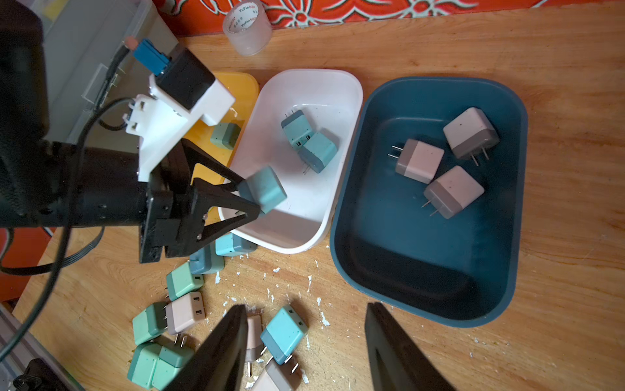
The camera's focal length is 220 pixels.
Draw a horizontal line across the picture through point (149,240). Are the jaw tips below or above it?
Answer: below
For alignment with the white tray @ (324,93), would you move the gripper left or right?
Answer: right
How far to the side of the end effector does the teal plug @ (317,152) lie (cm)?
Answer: right: 1.5 cm
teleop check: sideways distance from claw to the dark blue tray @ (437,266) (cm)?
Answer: right: 15.4 cm
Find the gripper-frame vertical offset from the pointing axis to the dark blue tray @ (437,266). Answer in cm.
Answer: down: 10.3 cm
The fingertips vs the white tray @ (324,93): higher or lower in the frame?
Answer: lower
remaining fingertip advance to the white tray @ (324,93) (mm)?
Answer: approx. 326 mm
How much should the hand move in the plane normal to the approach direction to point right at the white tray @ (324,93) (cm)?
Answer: right: 2.7 cm, then up: 6.1 cm
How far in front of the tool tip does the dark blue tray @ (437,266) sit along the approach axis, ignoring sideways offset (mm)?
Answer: approx. 133 mm
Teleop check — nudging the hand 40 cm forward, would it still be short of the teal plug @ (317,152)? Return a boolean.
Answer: false
